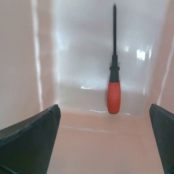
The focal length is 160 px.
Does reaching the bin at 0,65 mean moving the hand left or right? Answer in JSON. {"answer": "left"}
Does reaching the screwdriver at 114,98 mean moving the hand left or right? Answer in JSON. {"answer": "right"}
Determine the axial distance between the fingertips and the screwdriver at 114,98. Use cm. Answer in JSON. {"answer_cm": 6.8}
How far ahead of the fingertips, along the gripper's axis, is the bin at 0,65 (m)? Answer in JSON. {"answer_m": 0.038}
